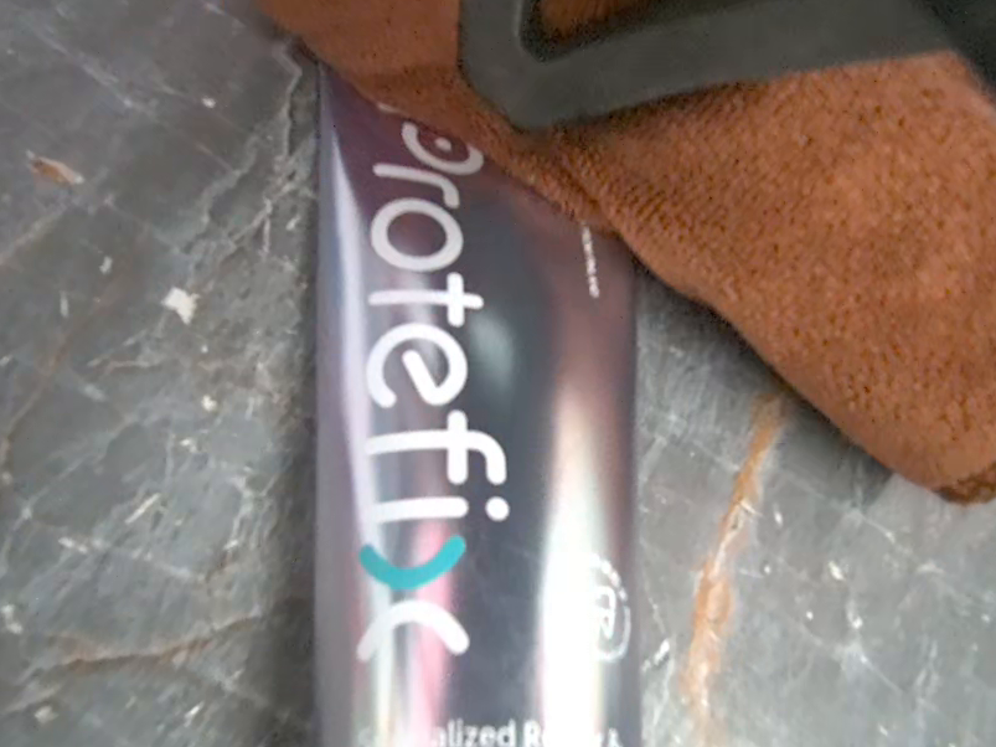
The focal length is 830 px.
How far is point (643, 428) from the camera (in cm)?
13.0
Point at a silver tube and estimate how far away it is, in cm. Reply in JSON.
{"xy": [474, 527], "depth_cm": 9.2}
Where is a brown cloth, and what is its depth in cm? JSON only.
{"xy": [954, 284], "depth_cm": 11.9}
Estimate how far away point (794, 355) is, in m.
0.127
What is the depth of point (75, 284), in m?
0.112
